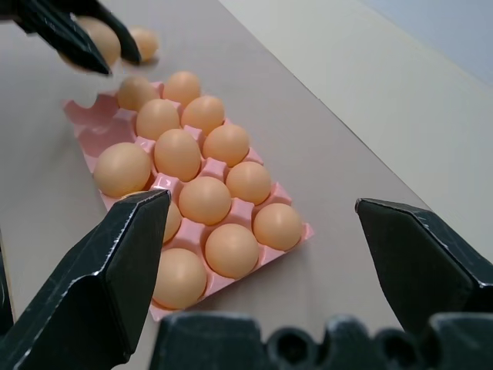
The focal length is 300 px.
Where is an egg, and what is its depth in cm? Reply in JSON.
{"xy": [177, 152], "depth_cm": 26.1}
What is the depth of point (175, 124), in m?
0.294
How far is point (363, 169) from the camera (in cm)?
36.7
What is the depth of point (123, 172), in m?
0.231
